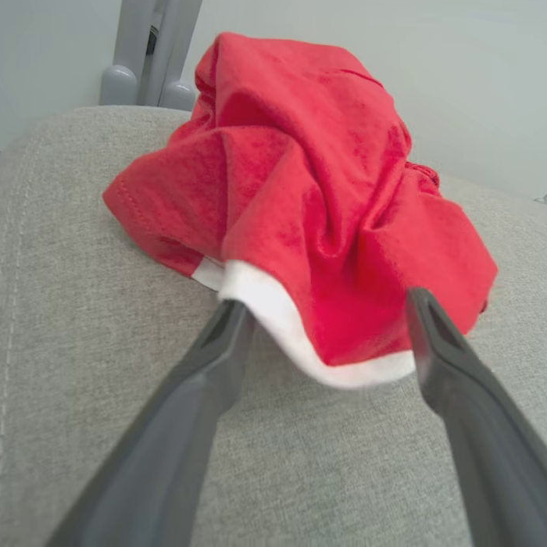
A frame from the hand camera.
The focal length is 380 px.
Teleop here, how wide is the red garment so I can set the jaws?
=> I'd put it at 0.14m.
Say the depth of the red garment.
=> 0.11m from the camera.
